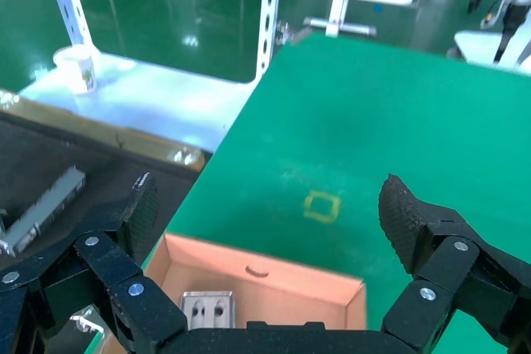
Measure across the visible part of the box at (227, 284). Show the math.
True size ≈ 19.9 cm
Edges: (147, 265), (365, 319)
Apparent size = sqrt((365 - 147)^2 + (319 - 265)^2) = 225 px
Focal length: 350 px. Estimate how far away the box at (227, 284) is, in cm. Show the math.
Distance = focal length * true size / apparent size = 350 * 19.9 / 225 = 31.0 cm
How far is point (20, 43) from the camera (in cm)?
230.0
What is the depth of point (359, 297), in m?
0.307
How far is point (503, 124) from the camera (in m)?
0.523
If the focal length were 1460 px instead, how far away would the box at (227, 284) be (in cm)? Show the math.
Distance = focal length * true size / apparent size = 1460 * 19.9 / 225 = 129.1 cm
